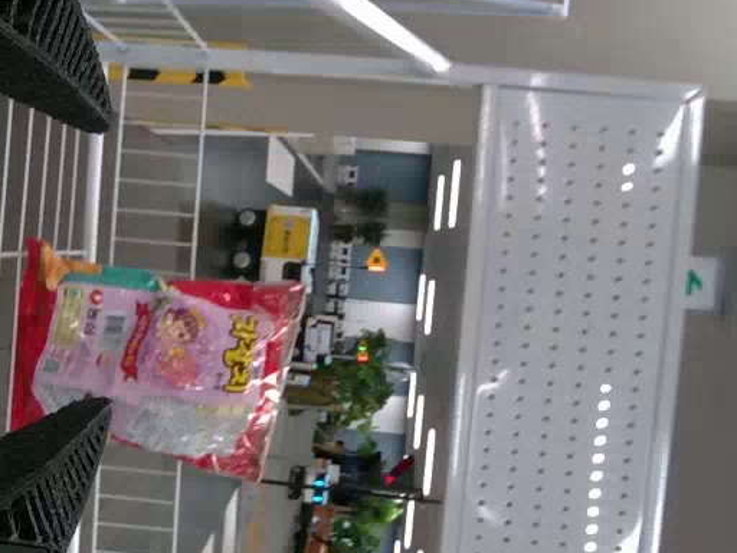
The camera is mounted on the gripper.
The depth of the spot at <531, 88> is 0.50 meters.
In this image, the depth of the spot at <698, 287> is roughly 2.46 meters.
Seen from the camera, the spot at <710, 59> lies at a depth of 1.48 meters.
The spot at <518, 30> is at a depth of 1.49 meters.
The straight-line distance between the spot at <53, 255> and the spot at <736, 176> is 2.64 meters.
